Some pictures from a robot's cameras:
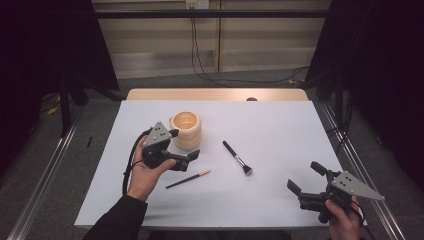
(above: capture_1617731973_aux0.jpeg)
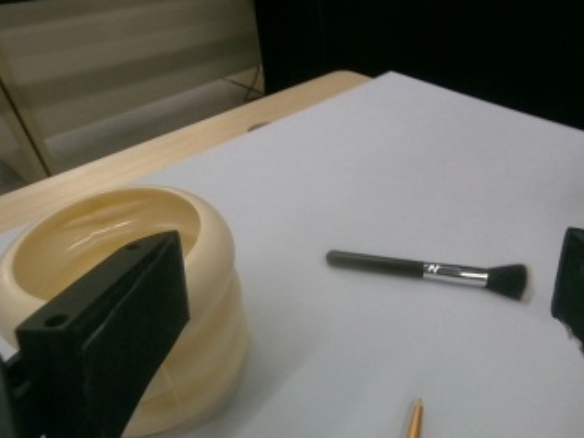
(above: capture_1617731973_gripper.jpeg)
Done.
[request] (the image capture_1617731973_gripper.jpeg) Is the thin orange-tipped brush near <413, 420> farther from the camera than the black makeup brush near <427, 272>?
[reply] no
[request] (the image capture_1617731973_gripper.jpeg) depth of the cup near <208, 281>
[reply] about 7.1 inches
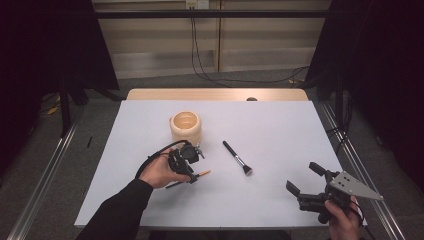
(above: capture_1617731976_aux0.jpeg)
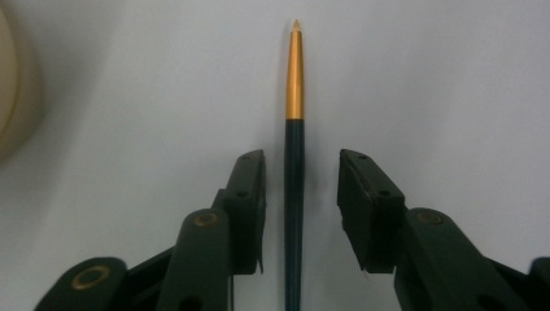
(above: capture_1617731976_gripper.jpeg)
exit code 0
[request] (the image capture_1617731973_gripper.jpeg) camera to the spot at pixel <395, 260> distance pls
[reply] about 11.4 inches
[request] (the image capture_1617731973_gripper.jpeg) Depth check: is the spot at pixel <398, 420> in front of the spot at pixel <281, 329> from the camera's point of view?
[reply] yes
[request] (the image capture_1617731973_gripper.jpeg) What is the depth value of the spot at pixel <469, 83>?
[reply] about 39.9 inches
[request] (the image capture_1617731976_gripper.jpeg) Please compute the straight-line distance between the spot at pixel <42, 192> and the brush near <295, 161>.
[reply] about 3.9 inches
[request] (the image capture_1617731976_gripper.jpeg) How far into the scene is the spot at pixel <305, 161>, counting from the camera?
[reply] about 4.6 inches
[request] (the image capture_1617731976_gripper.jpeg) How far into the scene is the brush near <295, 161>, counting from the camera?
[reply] about 4.0 inches
